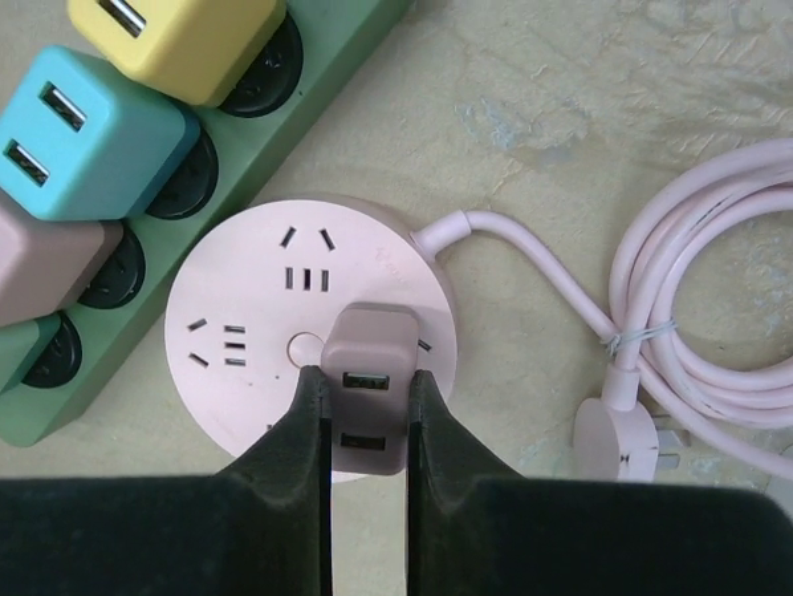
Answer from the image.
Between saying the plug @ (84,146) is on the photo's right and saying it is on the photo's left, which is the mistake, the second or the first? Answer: the first
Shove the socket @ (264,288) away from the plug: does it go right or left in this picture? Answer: right
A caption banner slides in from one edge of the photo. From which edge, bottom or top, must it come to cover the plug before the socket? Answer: top
